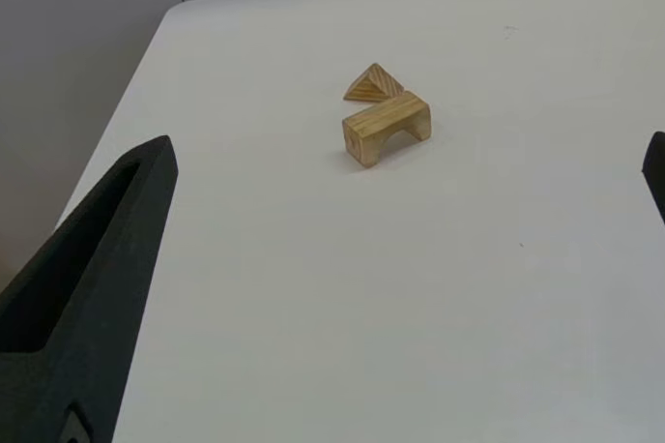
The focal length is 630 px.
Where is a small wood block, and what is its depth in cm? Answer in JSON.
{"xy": [396, 115], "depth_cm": 45.0}
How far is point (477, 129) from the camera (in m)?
0.480
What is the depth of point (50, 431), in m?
0.069
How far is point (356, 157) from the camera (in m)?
0.460
